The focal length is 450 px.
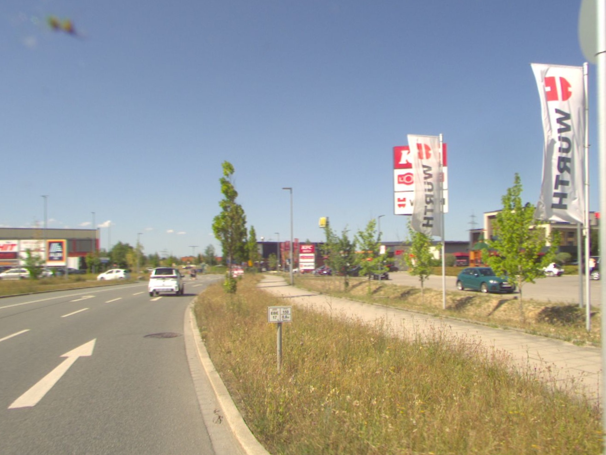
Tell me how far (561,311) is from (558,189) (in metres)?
7.79

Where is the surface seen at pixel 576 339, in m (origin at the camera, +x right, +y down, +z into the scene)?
(4.50, 1.78, 7.35)

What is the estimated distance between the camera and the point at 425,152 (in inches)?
722

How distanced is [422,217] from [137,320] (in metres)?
11.3

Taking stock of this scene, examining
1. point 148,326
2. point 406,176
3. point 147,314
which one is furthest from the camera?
point 406,176

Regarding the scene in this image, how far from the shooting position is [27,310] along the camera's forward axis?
49.2 ft

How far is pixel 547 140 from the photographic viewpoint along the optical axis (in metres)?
11.3

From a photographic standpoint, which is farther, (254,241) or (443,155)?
(254,241)

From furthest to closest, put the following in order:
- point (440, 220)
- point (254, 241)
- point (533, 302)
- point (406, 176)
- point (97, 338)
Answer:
point (406, 176), point (254, 241), point (533, 302), point (440, 220), point (97, 338)

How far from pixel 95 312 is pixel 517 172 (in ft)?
48.1

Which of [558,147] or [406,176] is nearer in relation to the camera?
[558,147]

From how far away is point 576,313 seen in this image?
16.5 m

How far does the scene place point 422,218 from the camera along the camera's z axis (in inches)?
711

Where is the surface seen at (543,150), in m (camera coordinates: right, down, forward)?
(5.96, -1.83, 11.30)

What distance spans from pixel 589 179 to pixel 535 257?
3454mm

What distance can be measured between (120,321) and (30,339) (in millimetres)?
3028

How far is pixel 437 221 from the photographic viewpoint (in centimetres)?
1833

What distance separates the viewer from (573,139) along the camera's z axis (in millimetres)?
11559

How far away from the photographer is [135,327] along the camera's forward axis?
10.8m

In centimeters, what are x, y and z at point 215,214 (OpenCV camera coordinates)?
(-357, -49, 1871)

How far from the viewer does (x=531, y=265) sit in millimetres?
14664

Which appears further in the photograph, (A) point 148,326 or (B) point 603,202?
(A) point 148,326

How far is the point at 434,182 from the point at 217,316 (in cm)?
1115
